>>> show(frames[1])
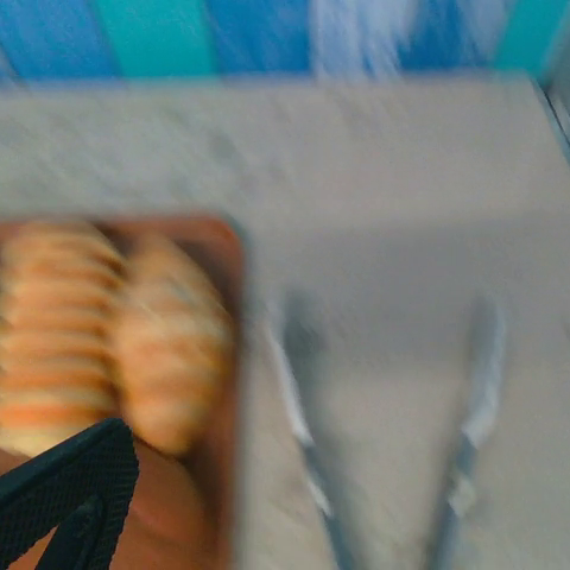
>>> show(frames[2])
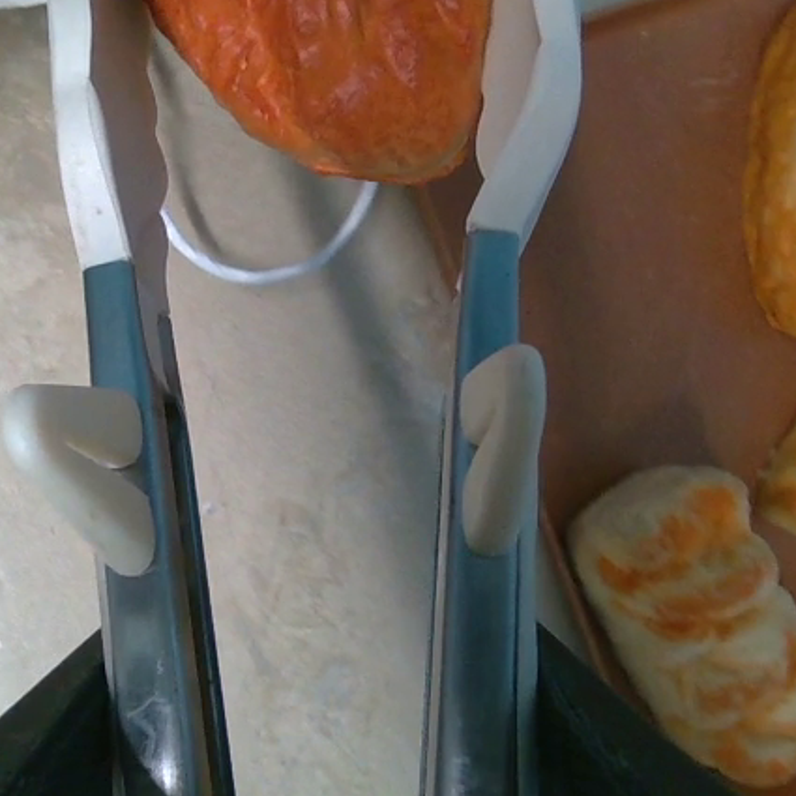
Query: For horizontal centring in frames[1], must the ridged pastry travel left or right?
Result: Right
